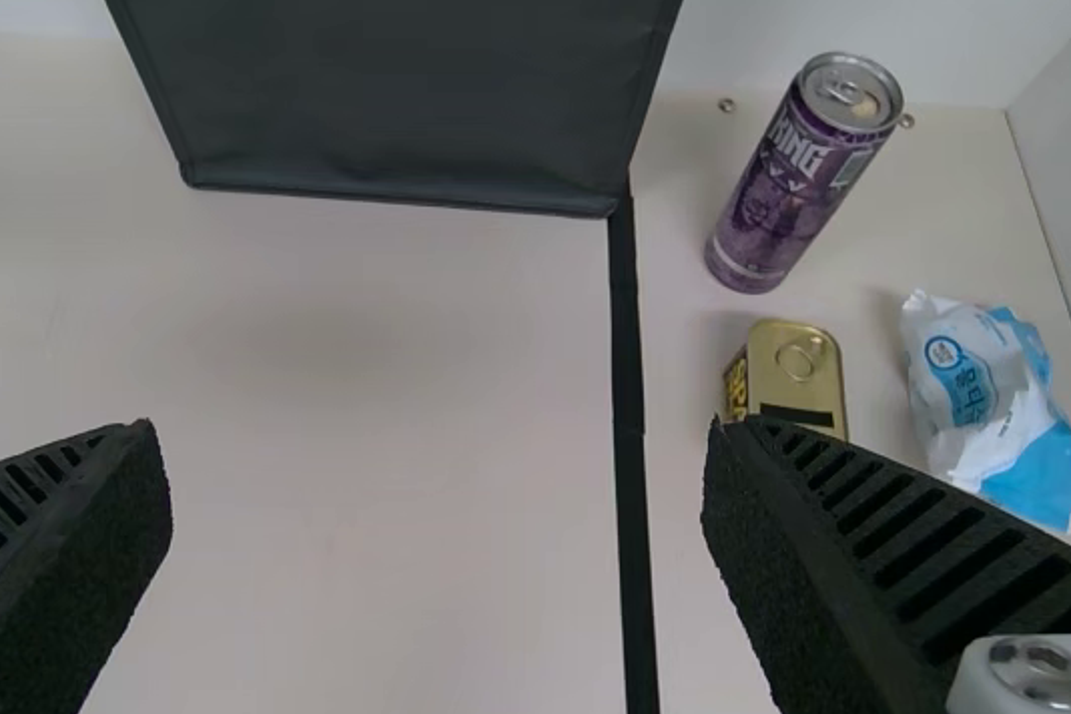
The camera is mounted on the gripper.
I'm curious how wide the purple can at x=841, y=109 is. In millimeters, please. 55 millimeters
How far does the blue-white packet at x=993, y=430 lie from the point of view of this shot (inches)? 16.5 inches
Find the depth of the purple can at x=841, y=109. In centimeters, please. 39.4 centimeters
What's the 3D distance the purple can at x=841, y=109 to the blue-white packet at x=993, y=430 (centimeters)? 19.0 centimeters
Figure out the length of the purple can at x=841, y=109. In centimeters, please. 15.5 centimeters
